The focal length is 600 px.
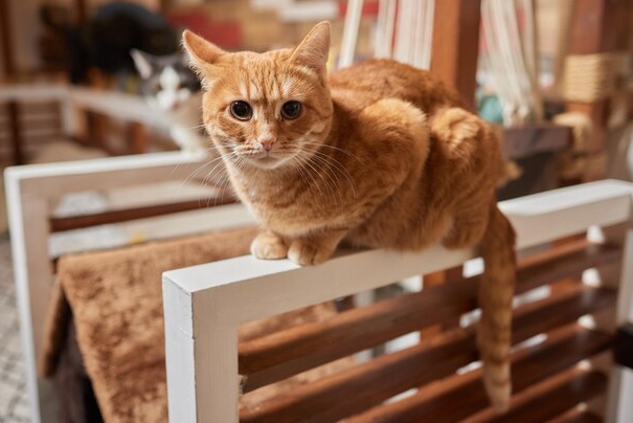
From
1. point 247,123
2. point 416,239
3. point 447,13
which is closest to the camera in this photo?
point 247,123

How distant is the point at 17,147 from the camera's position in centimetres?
378

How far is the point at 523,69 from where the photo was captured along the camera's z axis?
1.19 metres

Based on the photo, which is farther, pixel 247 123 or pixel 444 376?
pixel 444 376

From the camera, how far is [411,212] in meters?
0.80

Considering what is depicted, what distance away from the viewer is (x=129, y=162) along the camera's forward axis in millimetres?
1251

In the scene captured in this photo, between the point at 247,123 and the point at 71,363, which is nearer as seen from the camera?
the point at 247,123

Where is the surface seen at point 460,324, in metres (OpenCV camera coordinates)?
(0.30, 0.23, 1.23)

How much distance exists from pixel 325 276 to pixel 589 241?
680 millimetres

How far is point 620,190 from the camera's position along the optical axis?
42.1 inches

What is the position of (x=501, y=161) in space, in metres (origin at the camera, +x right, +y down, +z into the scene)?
(0.28, -0.07, 0.90)

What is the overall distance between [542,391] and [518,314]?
6.6 inches

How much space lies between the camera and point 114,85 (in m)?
2.99

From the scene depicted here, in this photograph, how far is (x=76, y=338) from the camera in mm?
1027

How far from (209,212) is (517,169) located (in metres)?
1.01

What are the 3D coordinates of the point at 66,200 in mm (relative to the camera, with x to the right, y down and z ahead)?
(-1172, -51, 2816)

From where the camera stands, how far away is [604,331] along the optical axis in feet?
3.72

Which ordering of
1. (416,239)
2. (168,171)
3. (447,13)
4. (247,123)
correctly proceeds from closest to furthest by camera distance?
(247,123), (416,239), (447,13), (168,171)

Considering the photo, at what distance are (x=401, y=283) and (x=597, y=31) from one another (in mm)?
758

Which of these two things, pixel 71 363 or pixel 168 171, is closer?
pixel 71 363

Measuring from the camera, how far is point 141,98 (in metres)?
2.40

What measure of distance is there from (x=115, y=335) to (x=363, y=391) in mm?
445

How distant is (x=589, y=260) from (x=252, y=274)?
680 mm
